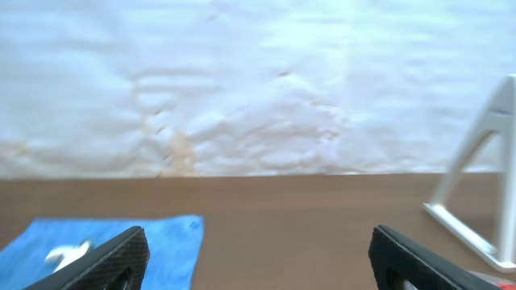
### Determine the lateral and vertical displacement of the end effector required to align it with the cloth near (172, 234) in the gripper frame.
15.2 centimetres to the left / 25.8 centimetres down.

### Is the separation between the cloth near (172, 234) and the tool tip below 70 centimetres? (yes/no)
Yes.

